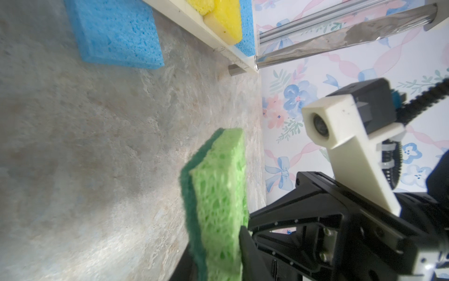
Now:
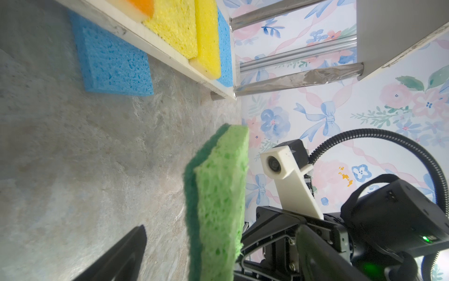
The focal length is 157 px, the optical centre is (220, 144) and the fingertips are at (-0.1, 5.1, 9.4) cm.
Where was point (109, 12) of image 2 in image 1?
out of view
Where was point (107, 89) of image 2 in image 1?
[107, 57]
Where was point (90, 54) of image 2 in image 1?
[81, 11]
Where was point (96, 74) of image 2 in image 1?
[91, 37]
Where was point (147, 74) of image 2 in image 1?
[154, 40]
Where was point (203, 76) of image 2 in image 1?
[220, 40]
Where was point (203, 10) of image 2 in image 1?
out of view
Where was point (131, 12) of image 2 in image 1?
out of view
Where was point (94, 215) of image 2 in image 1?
[106, 205]
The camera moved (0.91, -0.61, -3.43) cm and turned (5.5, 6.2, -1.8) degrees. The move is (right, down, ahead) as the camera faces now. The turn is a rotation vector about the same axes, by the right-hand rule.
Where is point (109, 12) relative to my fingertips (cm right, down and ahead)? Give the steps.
In image 1: out of view, so can't triangulate
Depth by eye ≈ 11.7 cm
Right of the camera ≈ -8.3 cm
Down from the camera ≈ -9.2 cm
From the fingertips = (right, down, depth) - fingertips = (-8.3, -9.2, 11.7) - (-0.1, 5.1, 9.4) = (-8.2, -14.3, 2.3) cm
Between the fingers? no
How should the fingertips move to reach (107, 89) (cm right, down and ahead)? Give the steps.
In image 1: (107, 57)
Lens distortion: small
Without the rotation = (107, 57) rotated by (-5.5, -6.2, 1.8) degrees = (88, 65)
Parallax in y = 65 - 89 = -24 px
Pixels from centre = 65 - 144 = -79 px
Depth = (focal length · move down - pixels from centre · move ahead) / parallax = (157 · (-0.61) - (-79) · (-3.43)) / (-24) = (-95.77 - 270.97) / (-24) = -366.74 / (-24) = 15.3 cm
Right of the camera ≈ -11.1 cm
Down from the camera ≈ -5.0 cm
From the fingertips = (right, down, depth) - fingertips = (-11.1, -5.0, 15.3) - (-0.1, 5.1, 9.4) = (-11.0, -10.1, 5.9) cm
Between the fingers? no
